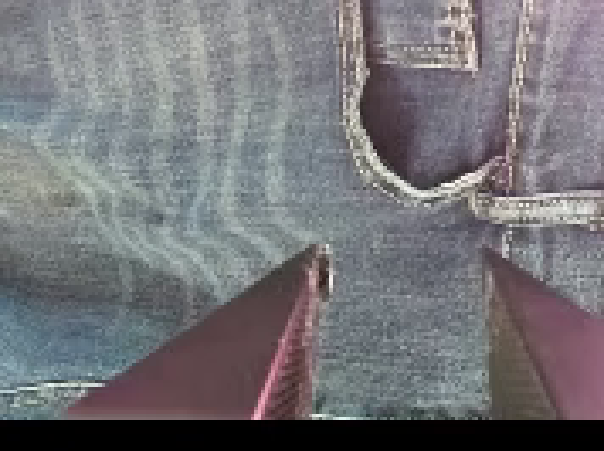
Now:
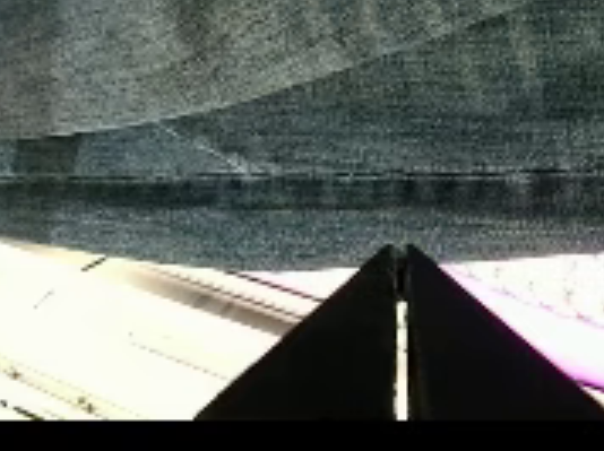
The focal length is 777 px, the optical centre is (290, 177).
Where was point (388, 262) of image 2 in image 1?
on the gripper
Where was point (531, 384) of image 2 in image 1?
on the gripper
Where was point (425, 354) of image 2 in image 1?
on the gripper
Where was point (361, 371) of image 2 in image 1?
on the gripper
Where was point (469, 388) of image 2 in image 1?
on the gripper
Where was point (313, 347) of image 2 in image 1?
on the gripper
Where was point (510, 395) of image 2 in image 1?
on the gripper
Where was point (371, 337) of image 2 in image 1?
on the gripper
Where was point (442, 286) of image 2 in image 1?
on the gripper
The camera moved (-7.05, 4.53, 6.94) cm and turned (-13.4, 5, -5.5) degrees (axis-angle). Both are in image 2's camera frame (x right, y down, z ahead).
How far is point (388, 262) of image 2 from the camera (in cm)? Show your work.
In image 1: it moves with the camera, so can't triangulate
Depth ≈ 15.5 cm
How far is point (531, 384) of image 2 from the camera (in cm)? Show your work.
In image 1: it moves with the camera, so can't triangulate
Depth ≈ 10.5 cm
